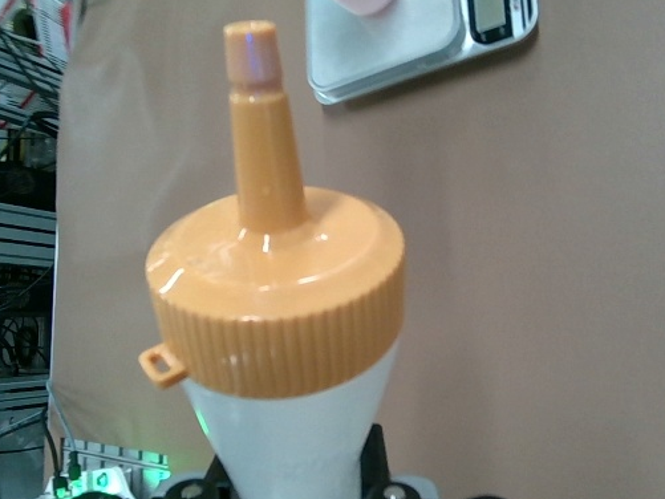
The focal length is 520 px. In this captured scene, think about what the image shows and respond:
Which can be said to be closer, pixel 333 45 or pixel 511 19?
pixel 511 19

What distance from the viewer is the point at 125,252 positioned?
66.9 cm

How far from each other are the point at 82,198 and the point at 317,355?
752 millimetres

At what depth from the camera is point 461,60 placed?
41.0 centimetres

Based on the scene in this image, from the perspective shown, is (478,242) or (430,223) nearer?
(478,242)

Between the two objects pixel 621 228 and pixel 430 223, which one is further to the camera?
pixel 430 223

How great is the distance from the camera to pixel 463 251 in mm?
407

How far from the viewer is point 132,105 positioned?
70.1 centimetres

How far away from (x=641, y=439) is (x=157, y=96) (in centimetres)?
63.8

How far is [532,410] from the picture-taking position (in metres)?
0.362

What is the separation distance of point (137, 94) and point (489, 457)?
615 millimetres

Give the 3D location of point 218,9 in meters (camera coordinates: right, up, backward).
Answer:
(-0.136, 0.286, -0.623)

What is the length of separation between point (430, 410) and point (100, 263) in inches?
19.80

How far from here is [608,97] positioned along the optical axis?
1.184ft

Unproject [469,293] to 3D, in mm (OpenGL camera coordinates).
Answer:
(108, -35, -401)

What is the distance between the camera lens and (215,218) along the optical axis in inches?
4.10

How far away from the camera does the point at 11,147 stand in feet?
4.651

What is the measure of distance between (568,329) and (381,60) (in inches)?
10.26

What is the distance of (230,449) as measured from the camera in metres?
0.105

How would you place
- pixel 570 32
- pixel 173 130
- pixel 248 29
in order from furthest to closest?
pixel 173 130 > pixel 570 32 > pixel 248 29

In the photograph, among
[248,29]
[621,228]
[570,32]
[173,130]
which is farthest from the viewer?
[173,130]

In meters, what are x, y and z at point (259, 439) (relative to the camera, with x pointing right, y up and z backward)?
(-0.014, -0.037, -0.099)

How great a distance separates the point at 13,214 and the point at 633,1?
1493 millimetres
